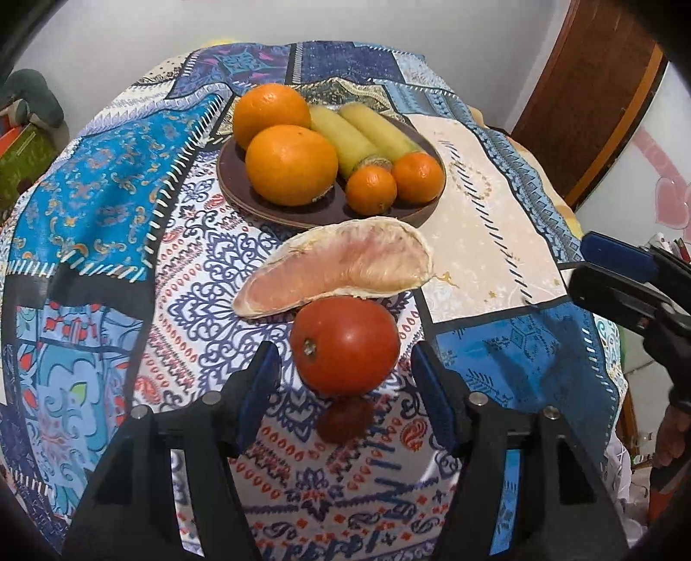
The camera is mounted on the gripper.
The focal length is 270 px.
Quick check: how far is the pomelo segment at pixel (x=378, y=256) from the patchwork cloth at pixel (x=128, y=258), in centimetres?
about 17.6 centimetres

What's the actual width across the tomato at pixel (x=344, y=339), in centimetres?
about 4.7 centimetres

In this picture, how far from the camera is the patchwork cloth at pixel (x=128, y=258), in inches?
about 5.7 inches

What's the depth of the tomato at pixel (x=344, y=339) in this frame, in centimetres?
about 10.1 centimetres

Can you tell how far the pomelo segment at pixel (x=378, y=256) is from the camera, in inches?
about 4.5 inches

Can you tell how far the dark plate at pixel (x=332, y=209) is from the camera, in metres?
about 0.182 metres

